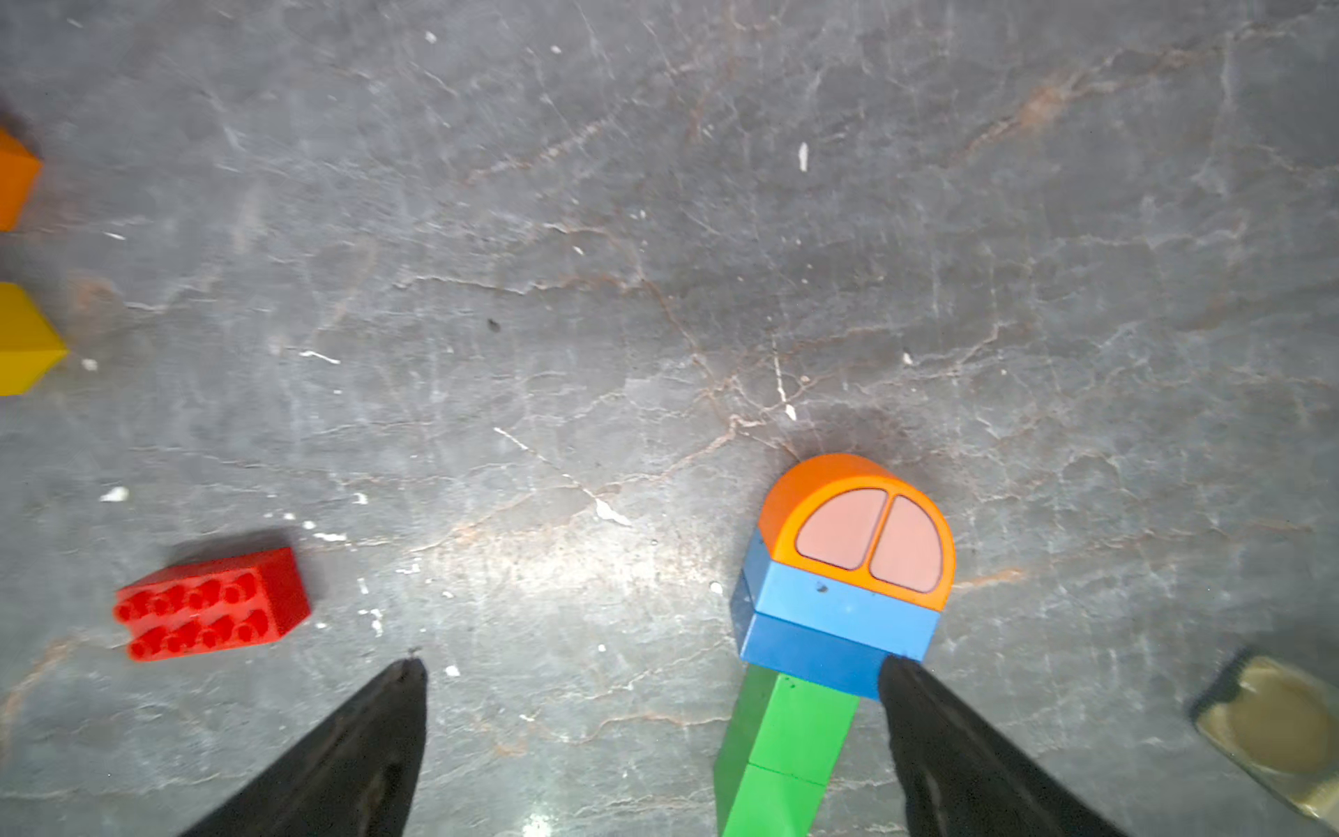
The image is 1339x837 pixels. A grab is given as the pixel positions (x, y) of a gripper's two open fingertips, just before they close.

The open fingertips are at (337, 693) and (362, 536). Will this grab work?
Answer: No

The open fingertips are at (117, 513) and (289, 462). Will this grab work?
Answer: No

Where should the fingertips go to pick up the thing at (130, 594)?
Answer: [[204, 536], [245, 654]]

